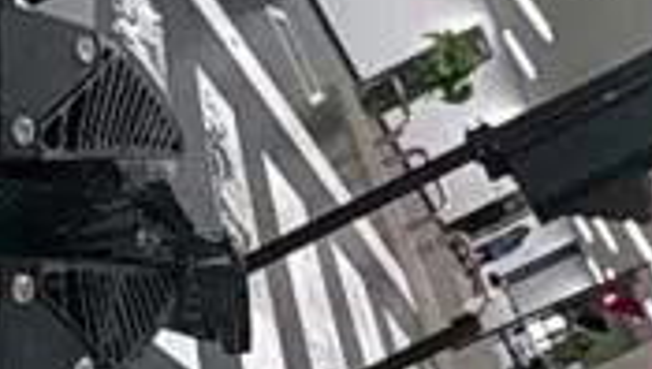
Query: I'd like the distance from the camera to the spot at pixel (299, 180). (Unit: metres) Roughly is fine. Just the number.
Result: 5.63
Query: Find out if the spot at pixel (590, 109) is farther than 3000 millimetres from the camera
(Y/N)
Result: N
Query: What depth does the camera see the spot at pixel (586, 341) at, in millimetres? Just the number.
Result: 7871
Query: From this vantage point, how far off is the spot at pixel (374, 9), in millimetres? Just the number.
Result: 7844
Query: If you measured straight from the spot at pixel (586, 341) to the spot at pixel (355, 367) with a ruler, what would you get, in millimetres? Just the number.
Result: 4123
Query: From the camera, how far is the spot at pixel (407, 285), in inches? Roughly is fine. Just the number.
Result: 304
